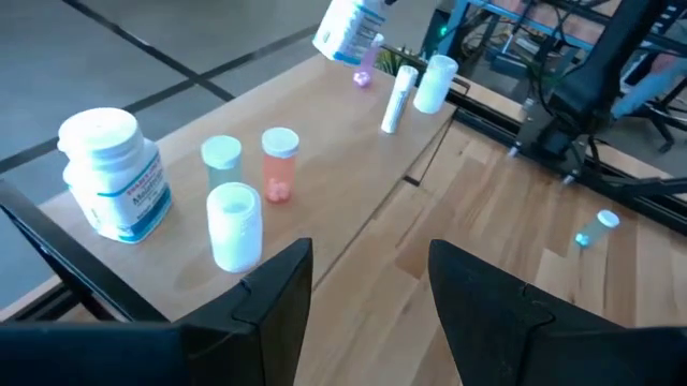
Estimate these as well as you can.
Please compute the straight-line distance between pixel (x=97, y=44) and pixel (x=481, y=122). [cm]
239.5
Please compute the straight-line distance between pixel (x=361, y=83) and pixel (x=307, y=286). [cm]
37.3
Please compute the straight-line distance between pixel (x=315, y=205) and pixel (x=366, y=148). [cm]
9.4
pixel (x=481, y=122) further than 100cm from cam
No
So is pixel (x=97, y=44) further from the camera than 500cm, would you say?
No
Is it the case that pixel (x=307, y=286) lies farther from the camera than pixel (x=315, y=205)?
No
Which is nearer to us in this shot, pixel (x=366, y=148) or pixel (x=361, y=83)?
pixel (x=366, y=148)
